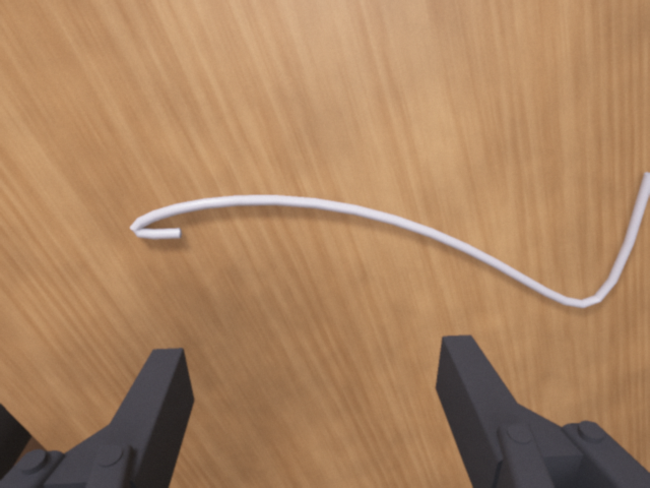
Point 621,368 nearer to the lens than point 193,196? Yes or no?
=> No.
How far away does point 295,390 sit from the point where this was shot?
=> 26.4 centimetres.
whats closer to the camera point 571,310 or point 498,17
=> Point 498,17.
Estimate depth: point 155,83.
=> 18.2 centimetres.
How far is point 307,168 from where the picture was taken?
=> 20.5 centimetres.
